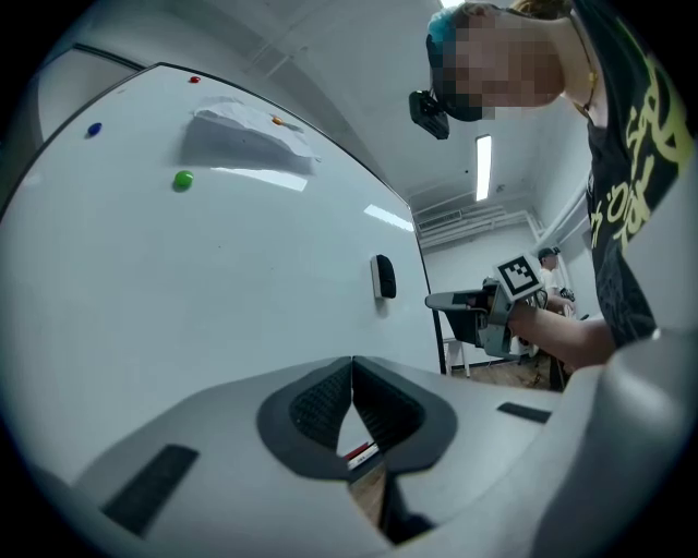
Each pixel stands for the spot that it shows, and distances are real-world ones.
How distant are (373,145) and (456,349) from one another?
160.75 inches

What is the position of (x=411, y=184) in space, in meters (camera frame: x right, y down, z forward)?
(1.270, -1.933, 2.957)

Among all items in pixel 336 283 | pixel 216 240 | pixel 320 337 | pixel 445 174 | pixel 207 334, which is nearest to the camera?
pixel 207 334

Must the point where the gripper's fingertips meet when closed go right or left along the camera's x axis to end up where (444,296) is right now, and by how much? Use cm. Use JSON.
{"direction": "right", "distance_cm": 15.7}

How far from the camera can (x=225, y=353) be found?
0.150 metres

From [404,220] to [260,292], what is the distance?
0.693 metres

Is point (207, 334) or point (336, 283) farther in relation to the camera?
point (336, 283)

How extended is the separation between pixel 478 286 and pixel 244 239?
13.924 feet

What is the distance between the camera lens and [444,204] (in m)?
3.385

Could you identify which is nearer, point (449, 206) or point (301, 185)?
point (301, 185)

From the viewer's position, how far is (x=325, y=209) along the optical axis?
347 millimetres

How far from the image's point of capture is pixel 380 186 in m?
0.646

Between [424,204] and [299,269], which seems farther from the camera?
[424,204]

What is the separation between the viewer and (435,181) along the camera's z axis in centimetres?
280.8

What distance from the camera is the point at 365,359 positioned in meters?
0.100

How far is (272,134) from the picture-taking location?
23.6 centimetres

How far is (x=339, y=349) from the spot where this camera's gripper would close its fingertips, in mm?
167

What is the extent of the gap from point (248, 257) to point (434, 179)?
12.198ft

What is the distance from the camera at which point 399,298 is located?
1.508 ft

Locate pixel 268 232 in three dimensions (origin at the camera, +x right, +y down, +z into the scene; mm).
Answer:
(-125, -73, 235)

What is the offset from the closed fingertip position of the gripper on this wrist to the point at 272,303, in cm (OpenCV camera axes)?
(-11.3, -2.0, 9.9)

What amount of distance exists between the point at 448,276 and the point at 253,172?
418.5 centimetres

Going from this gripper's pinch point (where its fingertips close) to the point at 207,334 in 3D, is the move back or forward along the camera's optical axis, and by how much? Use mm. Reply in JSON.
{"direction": "forward", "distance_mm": 34}

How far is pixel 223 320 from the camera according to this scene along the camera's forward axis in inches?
6.28

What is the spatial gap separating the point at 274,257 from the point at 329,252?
11.4 cm

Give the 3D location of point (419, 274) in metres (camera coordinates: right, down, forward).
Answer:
(0.283, -0.021, 0.633)

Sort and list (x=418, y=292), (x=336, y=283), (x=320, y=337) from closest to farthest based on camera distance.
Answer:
(x=320, y=337)
(x=336, y=283)
(x=418, y=292)
